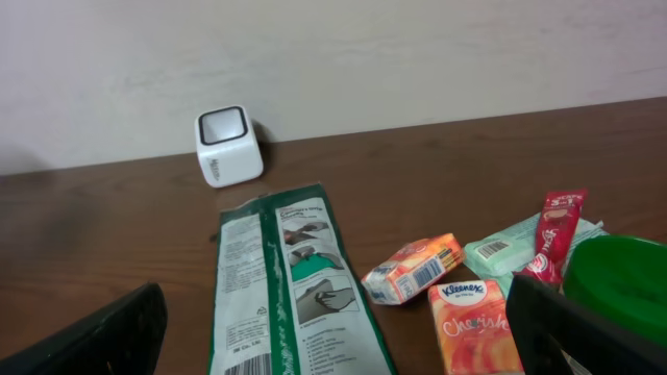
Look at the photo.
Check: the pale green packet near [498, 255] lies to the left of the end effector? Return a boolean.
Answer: False
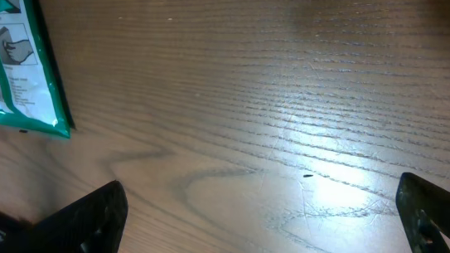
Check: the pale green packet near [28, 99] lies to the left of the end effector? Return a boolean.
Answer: True
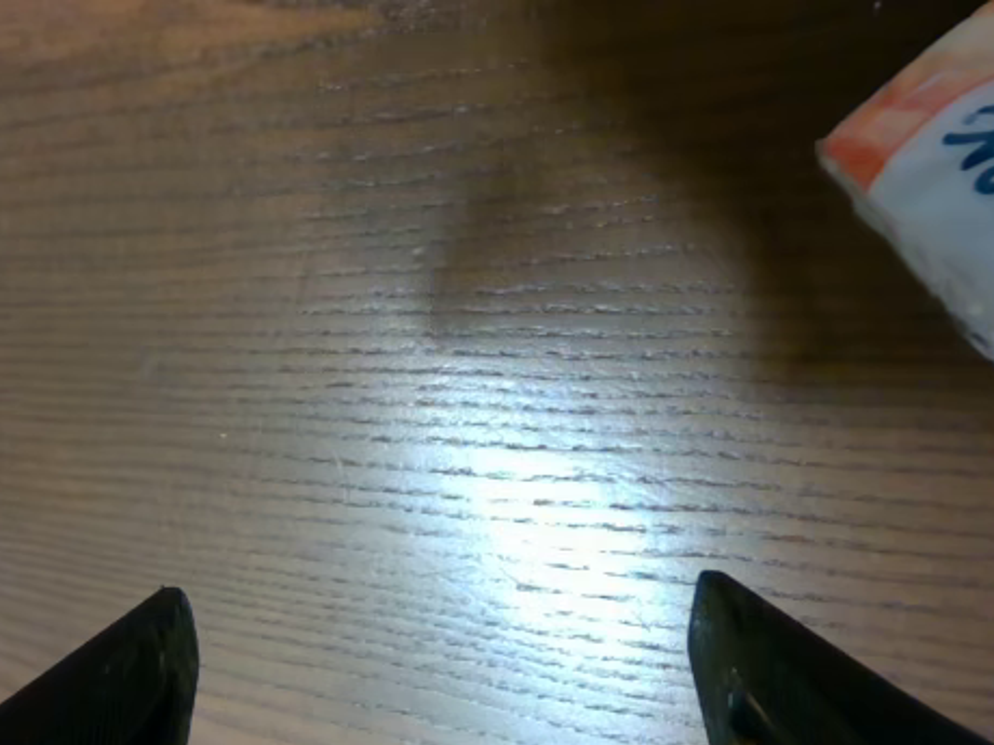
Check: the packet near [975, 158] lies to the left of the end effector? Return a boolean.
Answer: False
